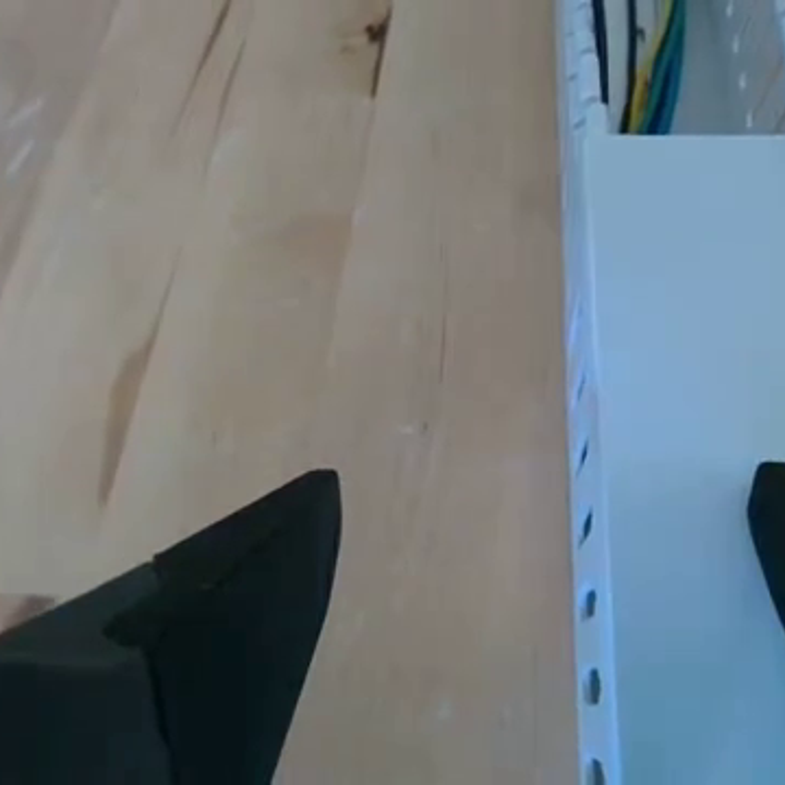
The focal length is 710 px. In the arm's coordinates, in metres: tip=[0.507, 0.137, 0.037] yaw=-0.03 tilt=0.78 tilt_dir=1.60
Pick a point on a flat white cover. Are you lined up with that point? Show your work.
Flat white cover: pixel (731, 437)
Spot straight below the gripper: (553, 568)
Offset right in the picture: about 0.026 m
Offset up in the picture: about 0.011 m
Picture right, in the arm's axes = (cos(yaw), sin(yaw)) = (cos(-0.03), sin(-0.03)) = (1.000, -0.030)
Picture up, in the arm's axes = (-sin(yaw), cos(yaw)) = (0.030, 1.000)
Move = offset right * picture right + offset up * picture up = 0.026 * (1.000, -0.030) + 0.011 * (0.030, 1.000) = (0.026, 0.010) m
Target = tip + move = (0.507, 0.137) + (0.026, 0.010) = (0.533, 0.147) m
Distance to move = sqrt(0.026^2 + 0.010^2) = 0.028 m
Lined up (within 0.02 m)? 0.028 >= 0.02, so no
